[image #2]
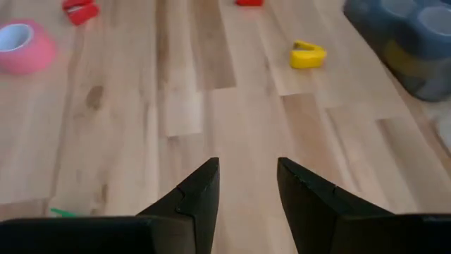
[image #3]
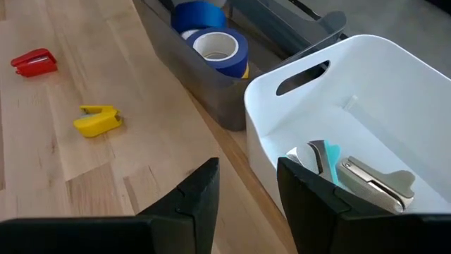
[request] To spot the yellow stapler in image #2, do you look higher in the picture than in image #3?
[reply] Yes.
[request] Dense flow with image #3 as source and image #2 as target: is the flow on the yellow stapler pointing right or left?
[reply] Right.
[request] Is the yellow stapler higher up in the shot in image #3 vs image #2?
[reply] No.
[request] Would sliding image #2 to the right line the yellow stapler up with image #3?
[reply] No.
